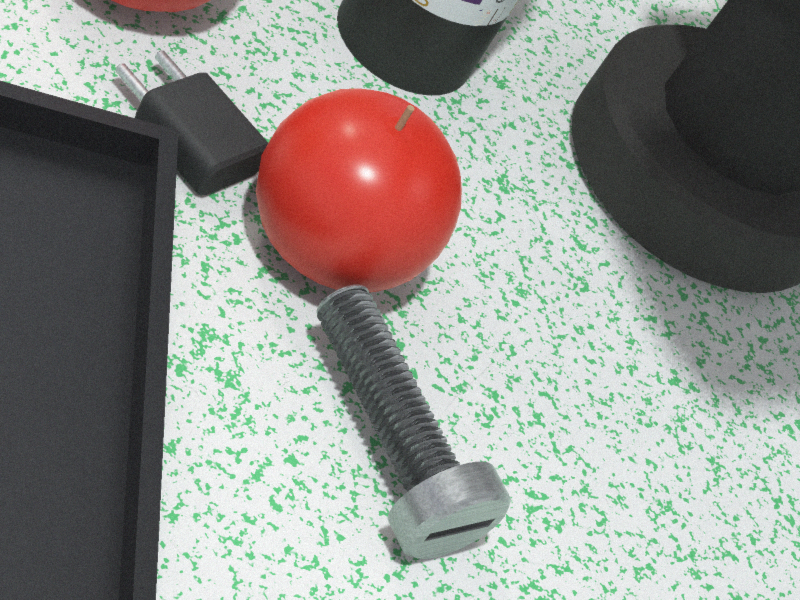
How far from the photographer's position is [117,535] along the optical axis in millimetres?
551

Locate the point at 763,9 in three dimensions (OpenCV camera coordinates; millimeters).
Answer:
(136, -108, 696)

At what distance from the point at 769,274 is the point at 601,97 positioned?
0.10 metres

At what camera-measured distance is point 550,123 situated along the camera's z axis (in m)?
0.77

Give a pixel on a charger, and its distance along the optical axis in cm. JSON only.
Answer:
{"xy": [201, 125], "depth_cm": 65.2}

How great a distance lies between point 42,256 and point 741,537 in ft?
0.87

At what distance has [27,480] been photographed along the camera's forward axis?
549mm

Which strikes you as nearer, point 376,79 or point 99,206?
point 99,206

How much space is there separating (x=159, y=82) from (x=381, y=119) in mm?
105

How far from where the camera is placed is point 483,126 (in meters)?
0.75

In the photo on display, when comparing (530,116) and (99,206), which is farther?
(530,116)

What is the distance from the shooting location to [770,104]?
2.317 ft

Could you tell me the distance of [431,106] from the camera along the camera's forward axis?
740 millimetres

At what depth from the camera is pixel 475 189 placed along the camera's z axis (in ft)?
2.36

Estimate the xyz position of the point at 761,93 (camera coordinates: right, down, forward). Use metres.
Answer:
(0.137, -0.078, 0.706)

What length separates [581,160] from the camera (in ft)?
2.46

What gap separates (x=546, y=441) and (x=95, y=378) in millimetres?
165

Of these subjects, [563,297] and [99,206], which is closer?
[99,206]
